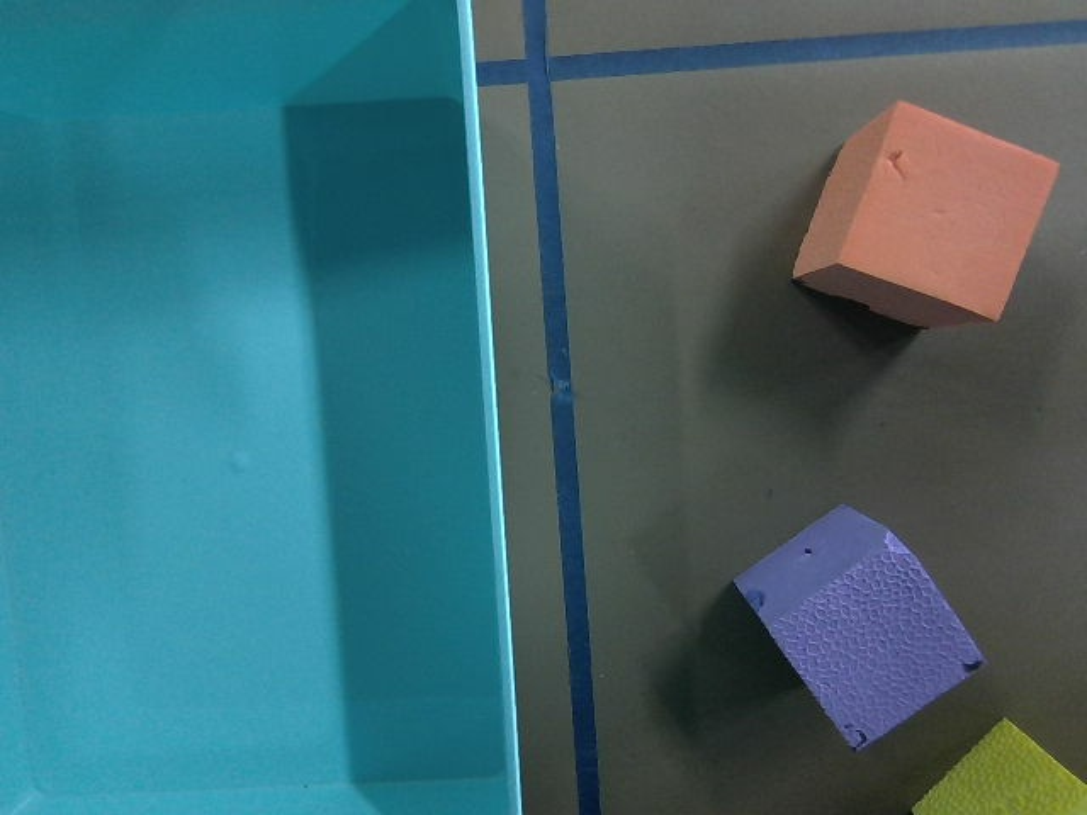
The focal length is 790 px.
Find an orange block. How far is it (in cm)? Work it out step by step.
Position in the image: (929, 207)
Edge pixels: (828, 182), (1022, 259)
Size in pixels = √((1022 - 828)² + (259 - 182)²) = 209 px
Real size ≈ 7.9 cm
Distance from the camera = focal length × real size / size in pixels = 790 × 7.9 / 209 = 29.9 cm
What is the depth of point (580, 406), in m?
0.345
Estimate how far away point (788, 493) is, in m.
0.348
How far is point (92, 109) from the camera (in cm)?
32.7
